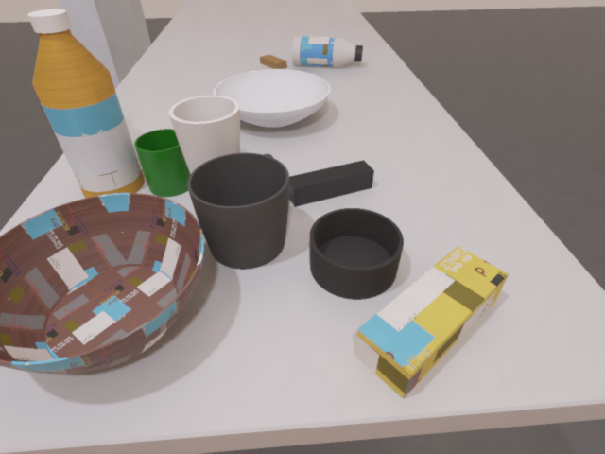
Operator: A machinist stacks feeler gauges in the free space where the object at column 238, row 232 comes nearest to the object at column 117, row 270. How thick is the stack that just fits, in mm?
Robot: approximately 6 mm
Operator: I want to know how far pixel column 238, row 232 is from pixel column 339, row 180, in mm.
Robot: approximately 152 mm
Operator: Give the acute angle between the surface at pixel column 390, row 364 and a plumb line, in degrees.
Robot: approximately 1 deg
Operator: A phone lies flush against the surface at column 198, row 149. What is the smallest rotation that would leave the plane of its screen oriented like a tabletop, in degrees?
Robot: approximately 84 deg
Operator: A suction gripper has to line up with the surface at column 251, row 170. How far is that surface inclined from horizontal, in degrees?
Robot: approximately 87 deg
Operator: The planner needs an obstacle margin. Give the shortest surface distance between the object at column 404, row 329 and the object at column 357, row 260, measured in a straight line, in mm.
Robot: approximately 23 mm
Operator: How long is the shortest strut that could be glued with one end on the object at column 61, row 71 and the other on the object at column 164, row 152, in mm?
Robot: approximately 7 mm
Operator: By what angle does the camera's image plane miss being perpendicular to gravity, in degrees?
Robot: approximately 50 deg
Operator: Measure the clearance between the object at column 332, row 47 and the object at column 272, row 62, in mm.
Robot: approximately 11 mm
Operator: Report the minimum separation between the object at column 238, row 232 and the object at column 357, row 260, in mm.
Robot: approximately 24 mm
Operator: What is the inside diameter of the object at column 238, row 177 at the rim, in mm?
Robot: approximately 81 mm
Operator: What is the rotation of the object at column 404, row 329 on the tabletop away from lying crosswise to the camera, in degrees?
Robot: approximately 41 deg
